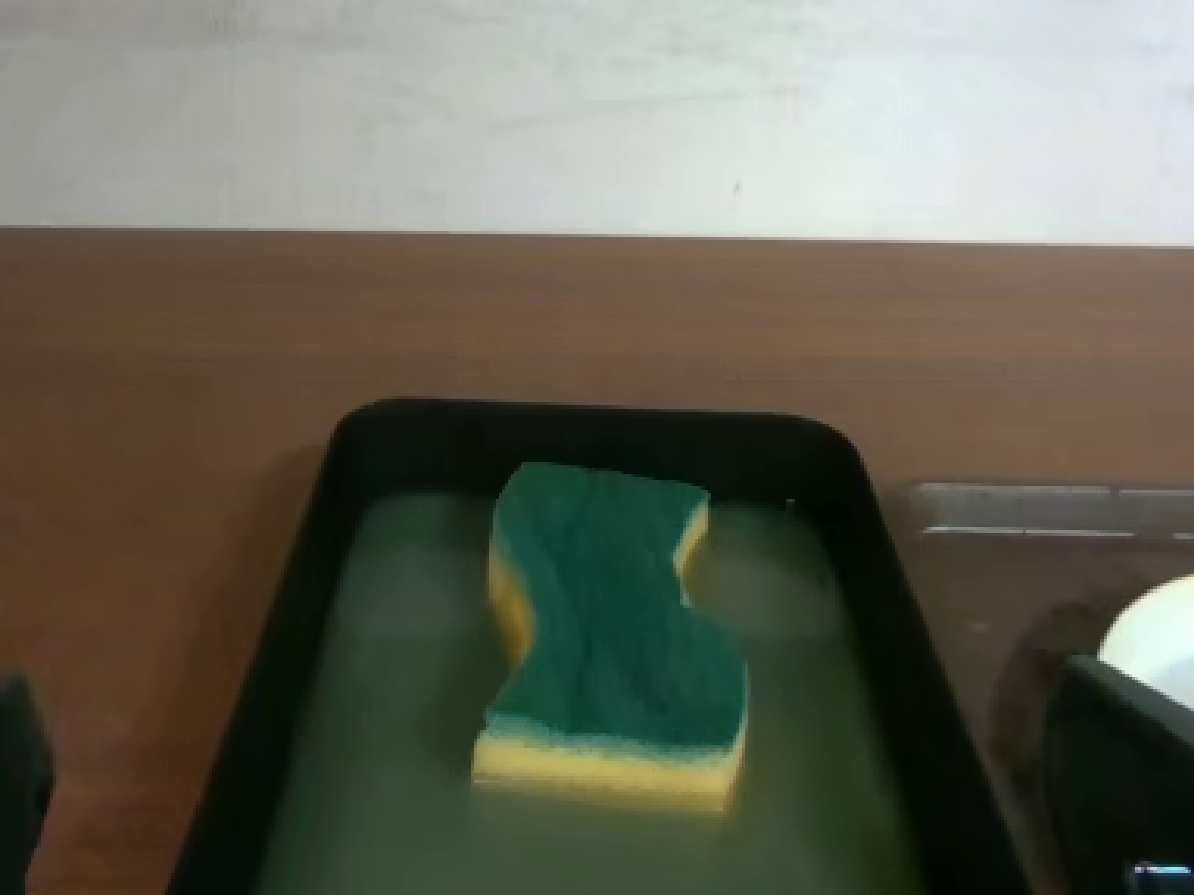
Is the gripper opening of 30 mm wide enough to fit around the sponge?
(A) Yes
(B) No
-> (B)
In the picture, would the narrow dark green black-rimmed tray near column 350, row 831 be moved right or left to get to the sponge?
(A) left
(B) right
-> (B)
